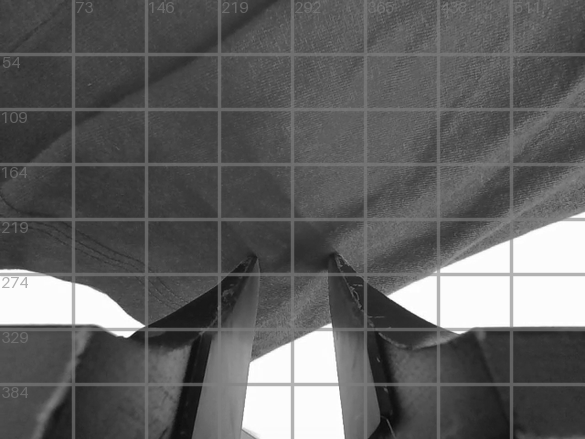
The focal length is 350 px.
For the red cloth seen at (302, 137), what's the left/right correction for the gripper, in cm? 0.3 cm to the right.
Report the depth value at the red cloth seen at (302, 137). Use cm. 11.6 cm.
